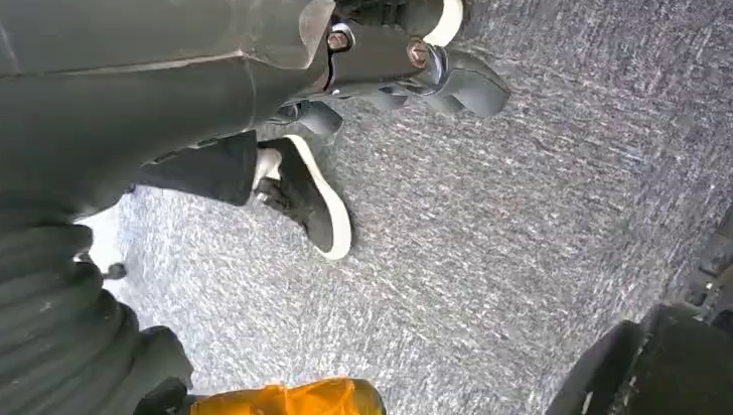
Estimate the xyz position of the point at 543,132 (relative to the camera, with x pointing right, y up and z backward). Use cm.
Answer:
(24.2, 10.3, -57.6)

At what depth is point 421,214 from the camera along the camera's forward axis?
0.72 meters

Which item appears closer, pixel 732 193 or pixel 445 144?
pixel 732 193

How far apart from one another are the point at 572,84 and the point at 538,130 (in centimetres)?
7.2

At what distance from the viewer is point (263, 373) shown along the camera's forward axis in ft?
3.54

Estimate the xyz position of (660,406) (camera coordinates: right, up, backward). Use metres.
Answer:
(0.049, -0.034, -0.068)

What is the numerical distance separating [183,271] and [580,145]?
3.668 feet

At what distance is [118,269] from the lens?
1.54 meters

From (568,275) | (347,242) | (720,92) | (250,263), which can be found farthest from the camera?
(250,263)

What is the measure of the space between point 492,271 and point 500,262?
0.02 meters

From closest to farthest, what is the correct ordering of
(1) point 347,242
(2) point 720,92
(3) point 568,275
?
(2) point 720,92
(3) point 568,275
(1) point 347,242

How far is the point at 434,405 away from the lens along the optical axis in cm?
75.0

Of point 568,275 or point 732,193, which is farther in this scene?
point 568,275

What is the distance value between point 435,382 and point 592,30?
0.59 meters

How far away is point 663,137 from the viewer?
0.48 metres

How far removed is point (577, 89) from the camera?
541 mm

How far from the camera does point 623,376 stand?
7.6 cm

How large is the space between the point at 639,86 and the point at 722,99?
0.276 ft

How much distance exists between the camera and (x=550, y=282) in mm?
594

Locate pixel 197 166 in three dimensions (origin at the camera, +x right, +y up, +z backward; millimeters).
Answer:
(-276, 67, -727)

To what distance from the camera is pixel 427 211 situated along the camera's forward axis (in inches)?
28.09

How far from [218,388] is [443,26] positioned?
3.656ft

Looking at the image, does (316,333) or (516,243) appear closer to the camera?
(516,243)
